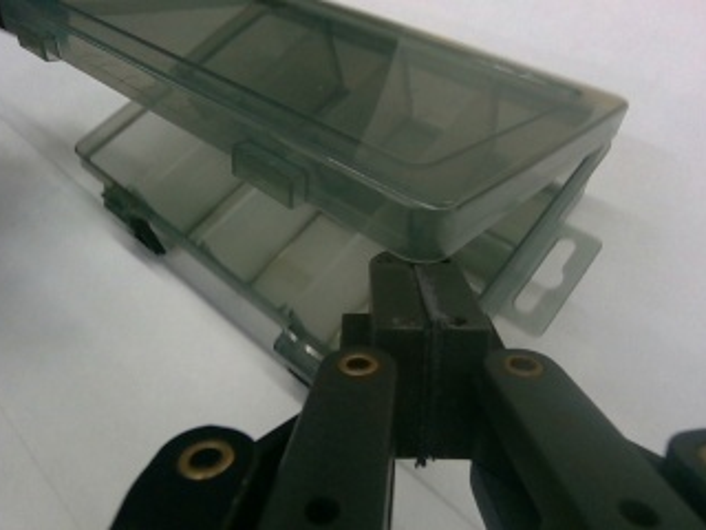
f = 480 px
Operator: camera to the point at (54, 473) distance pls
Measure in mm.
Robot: 190 mm
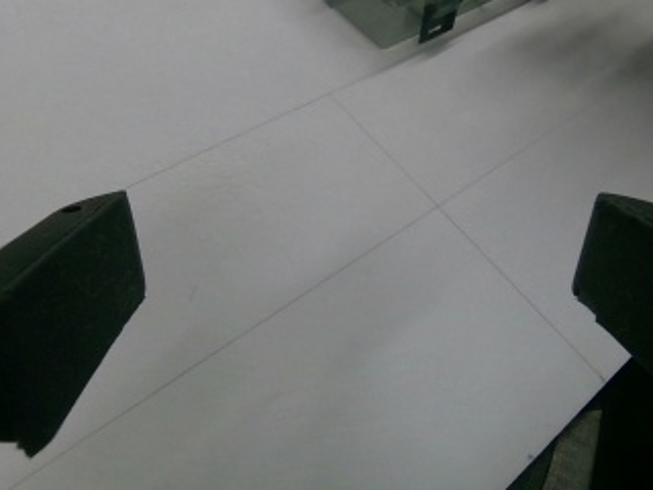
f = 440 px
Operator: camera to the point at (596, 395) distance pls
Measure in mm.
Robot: 187 mm
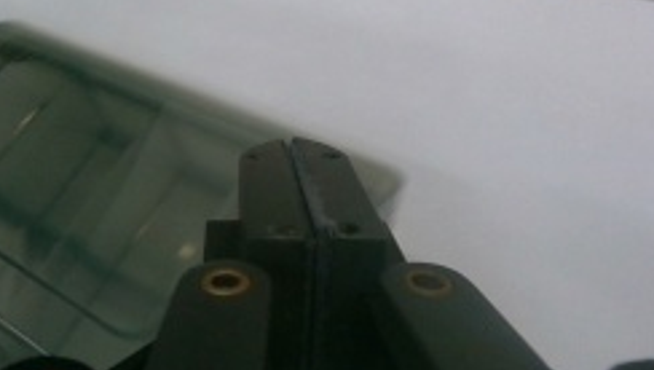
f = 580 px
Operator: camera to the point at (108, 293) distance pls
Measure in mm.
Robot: 227 mm
